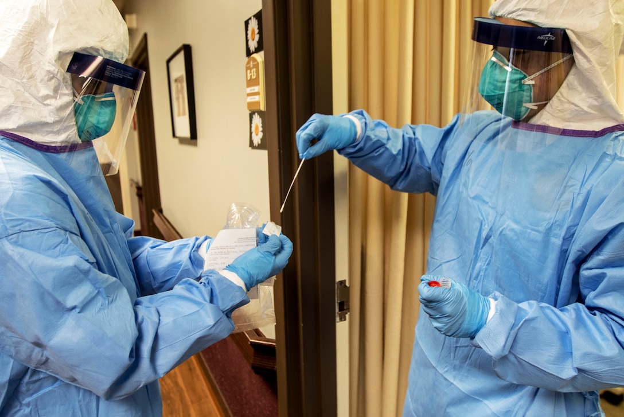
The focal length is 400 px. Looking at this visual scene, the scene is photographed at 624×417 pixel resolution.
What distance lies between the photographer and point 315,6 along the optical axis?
97 centimetres

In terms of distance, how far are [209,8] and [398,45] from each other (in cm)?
88

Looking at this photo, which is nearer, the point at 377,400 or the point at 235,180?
the point at 377,400

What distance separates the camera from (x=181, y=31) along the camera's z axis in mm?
2105

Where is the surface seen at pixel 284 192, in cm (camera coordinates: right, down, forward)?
(-7, -4, 106)

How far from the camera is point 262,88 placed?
43.7 inches

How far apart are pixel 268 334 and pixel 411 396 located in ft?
1.96

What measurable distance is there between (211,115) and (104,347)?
52.6 inches

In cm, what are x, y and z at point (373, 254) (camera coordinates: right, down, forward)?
(18, 14, 120)

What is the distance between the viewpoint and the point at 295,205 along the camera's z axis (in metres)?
1.08

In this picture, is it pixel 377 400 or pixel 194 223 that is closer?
pixel 377 400

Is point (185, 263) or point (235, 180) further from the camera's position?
point (235, 180)

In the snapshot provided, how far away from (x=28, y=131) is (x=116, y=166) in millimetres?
208

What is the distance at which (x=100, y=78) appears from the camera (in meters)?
0.71

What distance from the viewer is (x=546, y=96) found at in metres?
0.80

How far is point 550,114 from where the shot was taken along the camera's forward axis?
2.63ft

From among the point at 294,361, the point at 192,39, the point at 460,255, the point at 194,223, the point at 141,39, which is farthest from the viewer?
the point at 141,39

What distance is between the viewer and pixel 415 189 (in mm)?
1123

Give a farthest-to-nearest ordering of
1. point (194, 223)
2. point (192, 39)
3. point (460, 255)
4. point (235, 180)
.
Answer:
point (194, 223) > point (192, 39) > point (235, 180) > point (460, 255)

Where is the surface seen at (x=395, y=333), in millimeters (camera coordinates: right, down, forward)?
(256, 384, 1235)

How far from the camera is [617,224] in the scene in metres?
0.67

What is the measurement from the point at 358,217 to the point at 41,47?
2.77 ft

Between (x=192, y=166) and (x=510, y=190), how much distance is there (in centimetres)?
180
